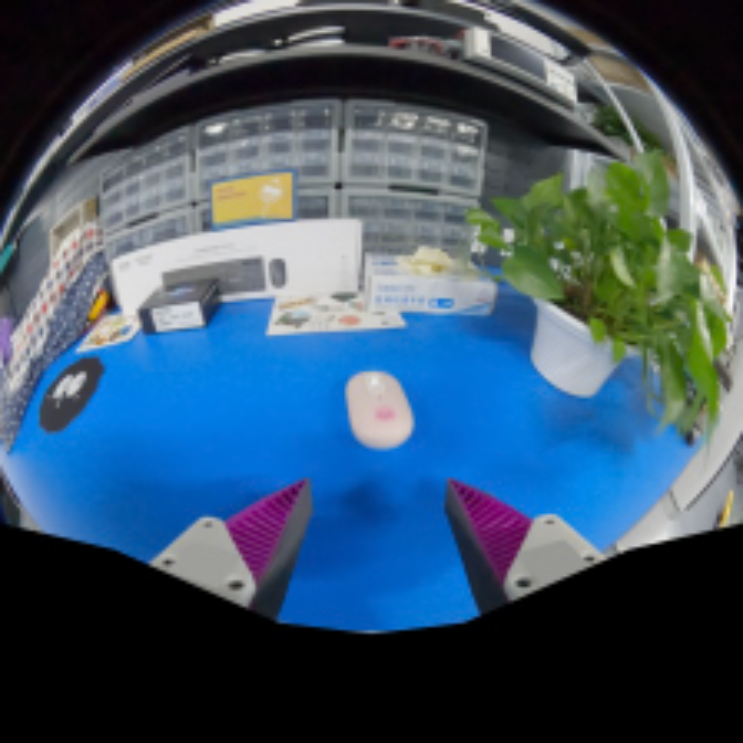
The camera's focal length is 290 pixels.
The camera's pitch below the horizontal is 38°.
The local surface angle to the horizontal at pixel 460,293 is 89°.
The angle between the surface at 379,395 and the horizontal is 10°.
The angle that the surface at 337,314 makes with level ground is 2°.
